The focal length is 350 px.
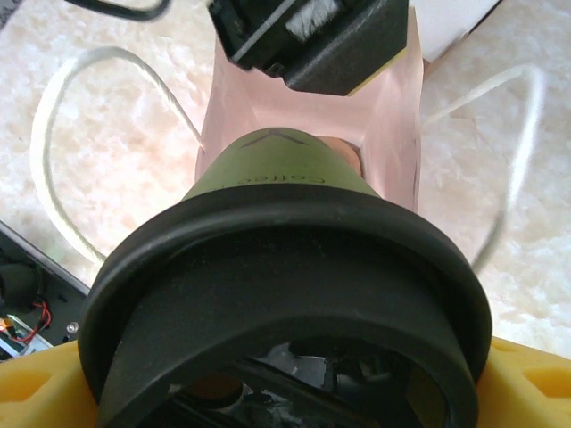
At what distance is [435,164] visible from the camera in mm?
437

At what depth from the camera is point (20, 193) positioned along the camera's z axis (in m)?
0.474

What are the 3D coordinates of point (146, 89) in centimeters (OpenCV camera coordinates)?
(-19.0, -17.5, 47.7)

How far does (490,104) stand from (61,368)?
50.8 cm

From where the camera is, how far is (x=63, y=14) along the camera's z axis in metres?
0.498

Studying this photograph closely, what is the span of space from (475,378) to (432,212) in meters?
0.378

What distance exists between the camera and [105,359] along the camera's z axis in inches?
3.05

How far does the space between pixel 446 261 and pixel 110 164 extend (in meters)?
0.493

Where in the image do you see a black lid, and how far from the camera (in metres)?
[285, 259], 0.057 metres

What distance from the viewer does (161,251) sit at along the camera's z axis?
0.059 meters

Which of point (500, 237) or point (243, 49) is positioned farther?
point (500, 237)

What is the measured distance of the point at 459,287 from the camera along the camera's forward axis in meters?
0.065

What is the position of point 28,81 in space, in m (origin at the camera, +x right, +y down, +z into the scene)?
(-0.363, -0.193, 0.491)

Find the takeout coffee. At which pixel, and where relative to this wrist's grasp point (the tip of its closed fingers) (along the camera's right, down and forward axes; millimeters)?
[277,174], offset (-3, -45, -12)

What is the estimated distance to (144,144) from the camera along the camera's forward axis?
18.45 inches

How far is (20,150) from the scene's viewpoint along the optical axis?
1.579ft

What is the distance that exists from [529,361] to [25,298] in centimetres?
50.8

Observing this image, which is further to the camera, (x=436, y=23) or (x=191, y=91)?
(x=191, y=91)

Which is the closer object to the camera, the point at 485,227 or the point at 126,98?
the point at 485,227
